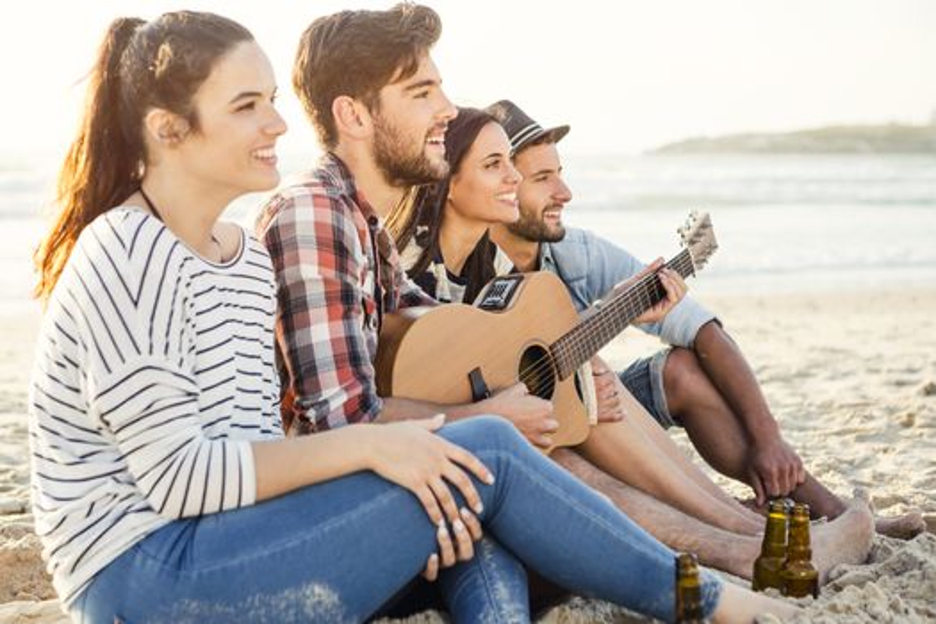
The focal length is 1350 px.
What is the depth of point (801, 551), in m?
3.46
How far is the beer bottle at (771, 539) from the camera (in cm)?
353.9
